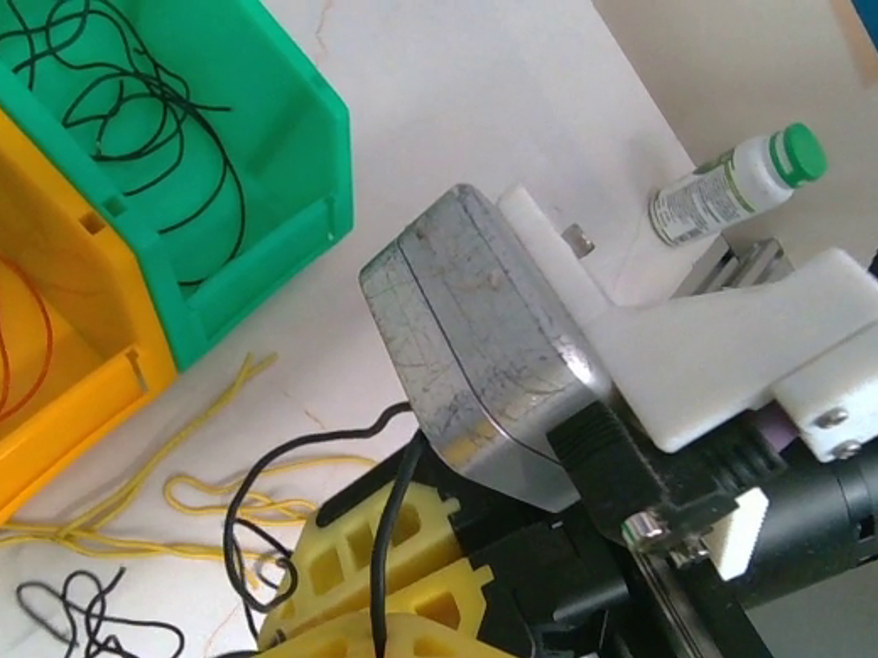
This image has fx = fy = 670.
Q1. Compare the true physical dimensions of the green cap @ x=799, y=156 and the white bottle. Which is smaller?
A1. the green cap

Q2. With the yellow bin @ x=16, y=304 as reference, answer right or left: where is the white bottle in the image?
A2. right

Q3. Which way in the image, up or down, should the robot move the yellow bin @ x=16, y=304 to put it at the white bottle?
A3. up

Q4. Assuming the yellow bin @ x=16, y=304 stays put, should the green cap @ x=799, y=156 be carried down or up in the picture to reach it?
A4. down

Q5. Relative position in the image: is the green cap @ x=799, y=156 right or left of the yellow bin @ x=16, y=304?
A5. right

